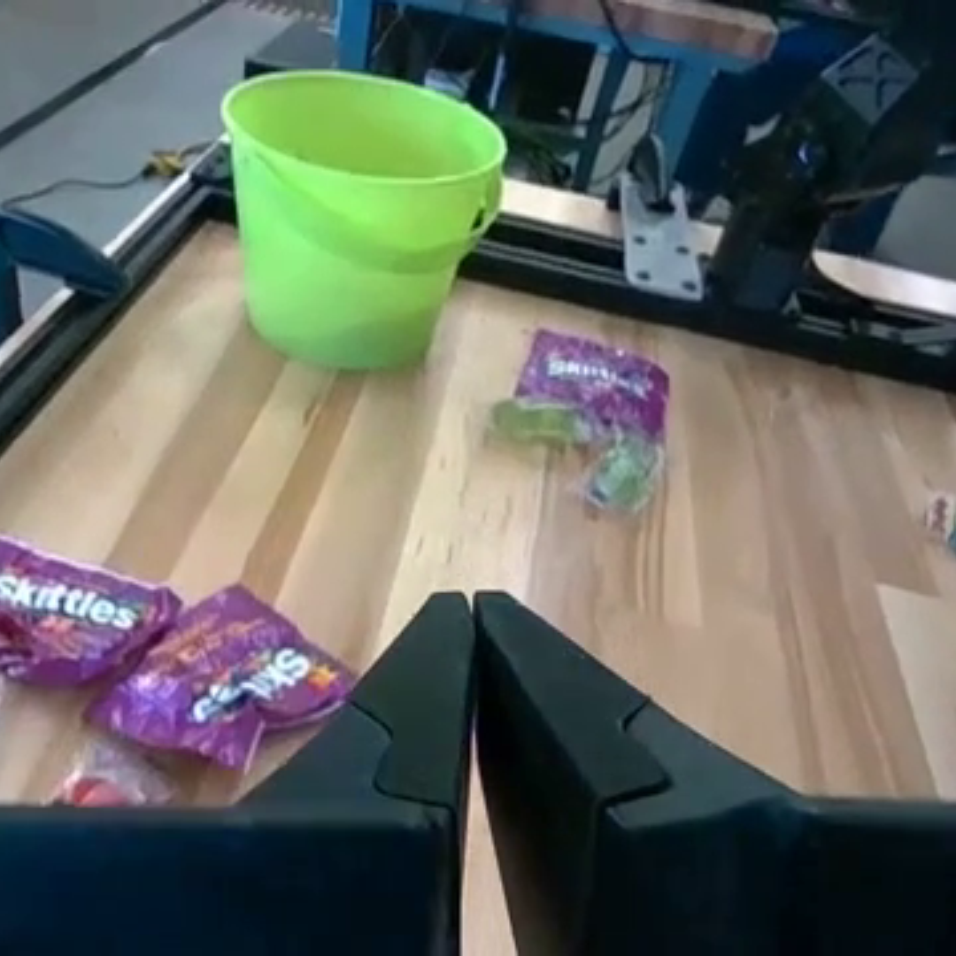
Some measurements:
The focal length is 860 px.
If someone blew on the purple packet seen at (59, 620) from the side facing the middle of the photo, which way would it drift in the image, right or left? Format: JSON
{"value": "left"}
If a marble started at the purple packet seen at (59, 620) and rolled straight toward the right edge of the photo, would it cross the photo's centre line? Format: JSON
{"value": "yes"}
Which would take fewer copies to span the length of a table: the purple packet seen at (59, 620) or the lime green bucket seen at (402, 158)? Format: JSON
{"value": "the lime green bucket"}
